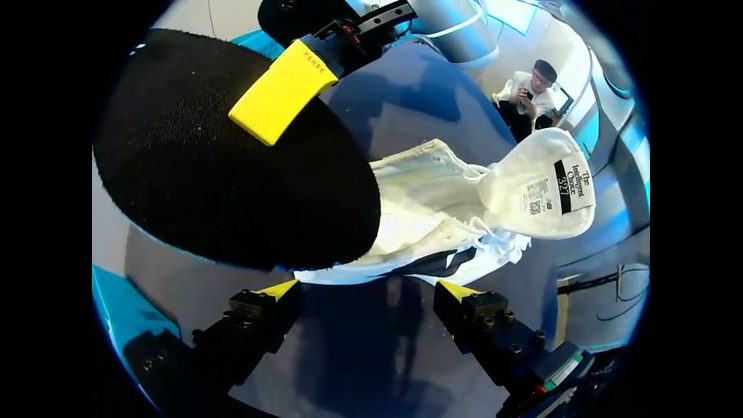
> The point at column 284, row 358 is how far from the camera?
136 millimetres
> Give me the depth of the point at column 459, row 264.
143 millimetres
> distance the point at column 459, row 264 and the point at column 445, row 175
78 millimetres
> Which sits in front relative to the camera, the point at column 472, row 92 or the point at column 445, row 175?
the point at column 445, row 175
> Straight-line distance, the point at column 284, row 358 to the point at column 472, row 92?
686 millimetres
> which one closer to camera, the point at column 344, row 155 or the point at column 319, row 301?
the point at column 344, row 155
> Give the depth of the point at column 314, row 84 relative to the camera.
53 millimetres
